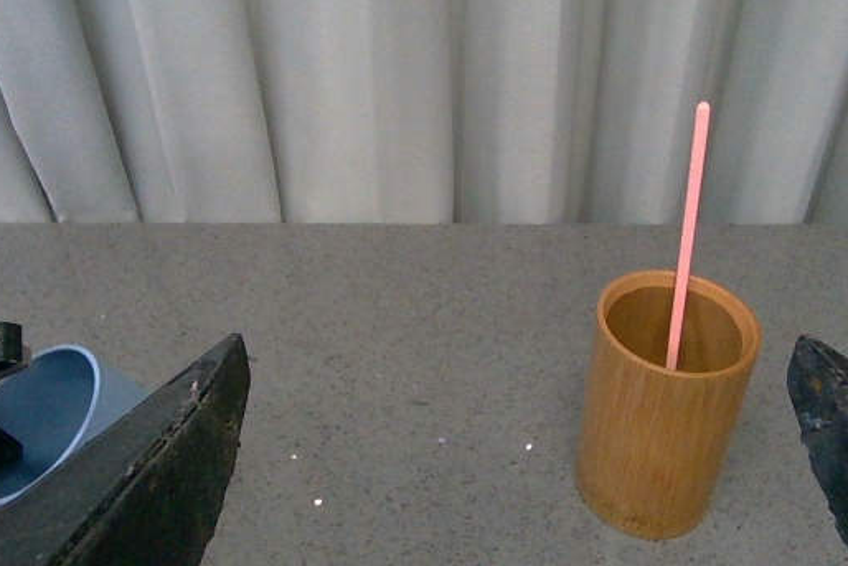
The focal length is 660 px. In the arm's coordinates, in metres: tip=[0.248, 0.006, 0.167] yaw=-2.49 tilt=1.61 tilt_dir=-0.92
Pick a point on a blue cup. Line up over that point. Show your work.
Blue cup: pixel (43, 395)
Going straight down, the gripper lands: below the image
Error right in the image ≈ -0.228 m
Error up in the image ≈ 0.178 m
Image right, in the arm's axes = (cos(yaw), sin(yaw)) = (cos(-2.49), sin(-2.49)) = (-0.795, -0.606)
Image up, in the arm's axes = (-sin(yaw), cos(yaw)) = (0.606, -0.795)
Move = error right * image right + error up * image up = -0.228 * (-0.795, -0.606) + 0.178 * (0.606, -0.795) = (0.289, -0.003) m
New position = tip + move = (0.248, 0.006) + (0.289, -0.003) = (0.537, 0.003) m
Length of the move = sqrt(0.289^2 + (-0.003)^2) = 0.289 m
Lined up already (within 0.02 m)? 0.289 >= 0.02, so no
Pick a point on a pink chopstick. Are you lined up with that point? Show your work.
Pink chopstick: pixel (695, 175)
Going straight down, the gripper lands: below the image
Error right in the image ≈ 0.122 m
Error up in the image ≈ 0.244 m
Image right, in the arm's axes = (cos(yaw), sin(yaw)) = (cos(-2.49), sin(-2.49)) = (-0.795, -0.606)
Image up, in the arm's axes = (-sin(yaw), cos(yaw)) = (0.606, -0.795)
Move = error right * image right + error up * image up = 0.122 * (-0.795, -0.606) + 0.244 * (0.606, -0.795) = (0.051, -0.268) m
New position = tip + move = (0.248, 0.006) + (0.051, -0.268) = (0.299, -0.262) m
Length of the move = sqrt(0.051^2 + (-0.268)^2) = 0.273 m
Lined up (within 0.02 m)? 0.273 >= 0.02, so no
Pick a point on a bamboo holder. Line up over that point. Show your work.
Bamboo holder: pixel (659, 426)
Going straight down, the gripper lands: below the image
Error right in the image ≈ 0.089 m
Error up in the image ≈ 0.156 m
Image right, in the arm's axes = (cos(yaw), sin(yaw)) = (cos(-2.49), sin(-2.49)) = (-0.795, -0.606)
Image up, in the arm's axes = (-sin(yaw), cos(yaw)) = (0.606, -0.795)
Move = error right * image right + error up * image up = 0.089 * (-0.795, -0.606) + 0.156 * (0.606, -0.795) = (0.024, -0.178) m
New position = tip + move = (0.248, 0.006) + (0.024, -0.178) = (0.272, -0.172) m
Length of the move = sqrt(0.024^2 + (-0.178)^2) = 0.180 m
Lined up already (within 0.02 m)? 0.180 >= 0.02, so no
